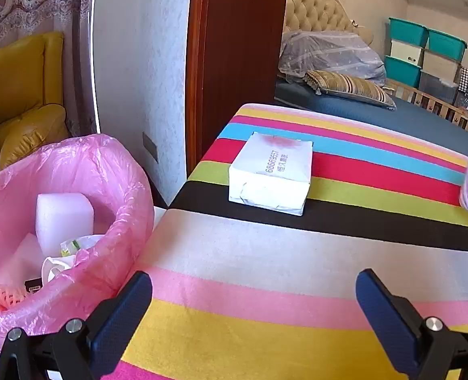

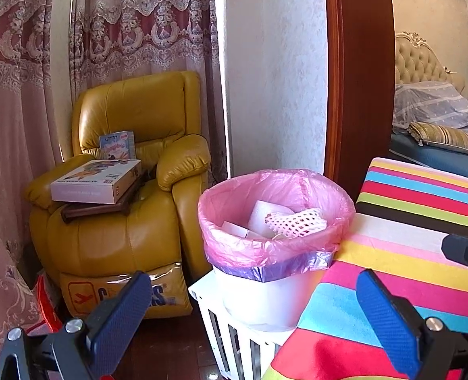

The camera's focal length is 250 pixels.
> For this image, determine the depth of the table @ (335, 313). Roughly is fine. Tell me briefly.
About 0.22m from the camera.
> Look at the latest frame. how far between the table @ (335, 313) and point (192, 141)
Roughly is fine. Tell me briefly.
Roughly 1.04m.
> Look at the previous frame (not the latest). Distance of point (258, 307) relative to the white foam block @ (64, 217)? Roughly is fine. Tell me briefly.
Close to 0.23m.
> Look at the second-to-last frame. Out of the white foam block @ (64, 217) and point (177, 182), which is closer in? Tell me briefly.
The white foam block @ (64, 217), I think.
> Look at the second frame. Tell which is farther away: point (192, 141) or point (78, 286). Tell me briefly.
Point (192, 141), by depth.
